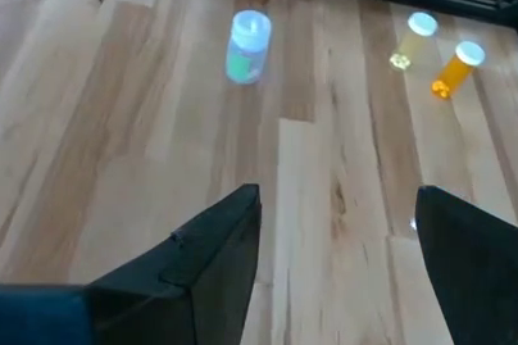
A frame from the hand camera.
Query: Given the yellow bottle seen at [469, 54] and the small white-capped bottle seen at [250, 33], return the one farther from the camera.
Result: The yellow bottle.
Query: Would you mind estimating how wide the small white-capped bottle seen at [250, 33] is?
Result: About 3.3 cm.
Query: What's the physical length of the small white-capped bottle seen at [250, 33]?
Result: About 6.6 cm.
Query: I need the actual distance from the small white-capped bottle seen at [250, 33] to the yellow bottle seen at [469, 54], not the on-screen one.
Result: About 21.6 cm.
